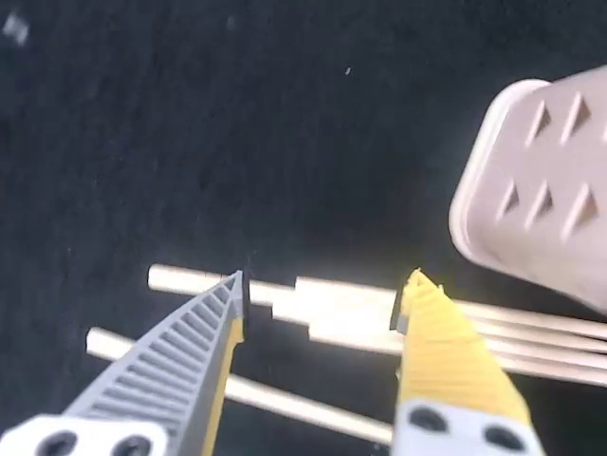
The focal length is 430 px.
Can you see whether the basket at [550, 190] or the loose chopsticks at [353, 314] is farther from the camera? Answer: the loose chopsticks
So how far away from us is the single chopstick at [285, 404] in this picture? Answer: 172 millimetres
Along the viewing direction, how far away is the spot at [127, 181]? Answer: 157 millimetres
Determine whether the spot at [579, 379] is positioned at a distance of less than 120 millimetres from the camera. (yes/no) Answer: no
